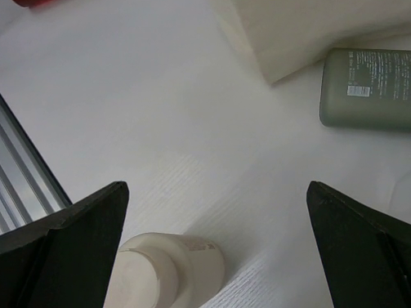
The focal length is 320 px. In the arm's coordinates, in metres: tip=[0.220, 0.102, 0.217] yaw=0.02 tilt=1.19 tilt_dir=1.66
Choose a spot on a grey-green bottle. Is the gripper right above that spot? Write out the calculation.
Grey-green bottle: at (396, 89)
Spot straight below the gripper: (255, 225)
Error right in the image ≈ 0.141 m
Error up in the image ≈ 0.113 m
Image right, in the arm's axes = (cos(yaw), sin(yaw)) = (cos(0.02), sin(0.02)) = (1.000, 0.020)
Image up, in the arm's axes = (-sin(yaw), cos(yaw)) = (-0.020, 1.000)
Move = error right × image right + error up × image up = 0.141 × (1.000, 0.020) + 0.113 × (-0.020, 1.000) = (0.139, 0.116) m
New position = tip + move = (0.220, 0.102) + (0.139, 0.116) = (0.359, 0.218) m
Distance to move = √(0.139² + 0.116²) = 0.181 m
Lined up (within 0.02 m)? 0.181 ≥ 0.02, so no
